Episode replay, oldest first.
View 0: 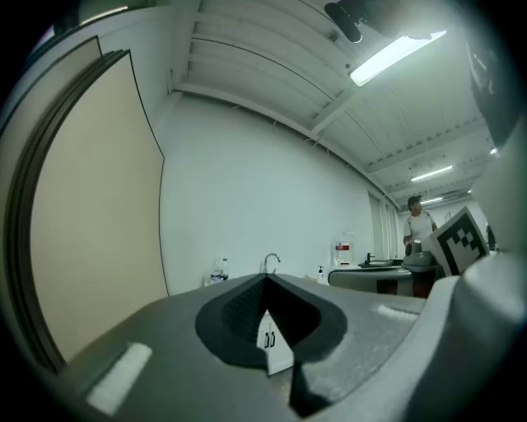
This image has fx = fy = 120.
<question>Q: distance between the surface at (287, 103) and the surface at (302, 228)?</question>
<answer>1.72 m</answer>
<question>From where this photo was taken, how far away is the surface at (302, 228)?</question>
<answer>1.43 m</answer>
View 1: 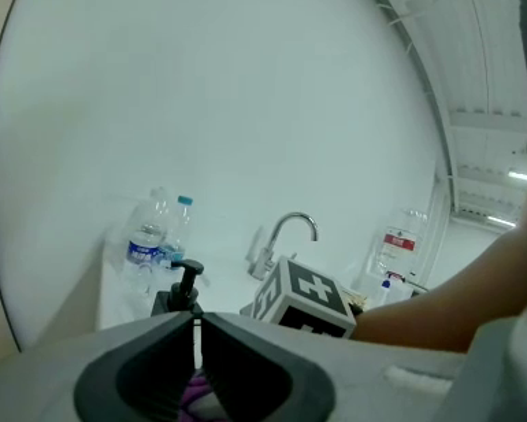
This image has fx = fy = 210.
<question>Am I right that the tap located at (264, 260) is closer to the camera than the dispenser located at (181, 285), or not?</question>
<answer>no</answer>
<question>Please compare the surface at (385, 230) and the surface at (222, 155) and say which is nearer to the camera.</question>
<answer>the surface at (222, 155)</answer>
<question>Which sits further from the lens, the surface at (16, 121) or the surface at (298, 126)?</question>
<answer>the surface at (298, 126)</answer>
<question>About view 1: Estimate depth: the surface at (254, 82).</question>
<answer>0.63 m</answer>
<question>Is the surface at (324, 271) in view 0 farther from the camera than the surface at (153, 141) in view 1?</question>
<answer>yes</answer>
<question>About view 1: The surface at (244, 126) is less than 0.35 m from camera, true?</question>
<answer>no</answer>
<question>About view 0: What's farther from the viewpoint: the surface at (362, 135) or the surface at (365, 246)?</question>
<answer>the surface at (365, 246)</answer>
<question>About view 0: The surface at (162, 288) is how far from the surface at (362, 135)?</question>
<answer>3.37 m</answer>
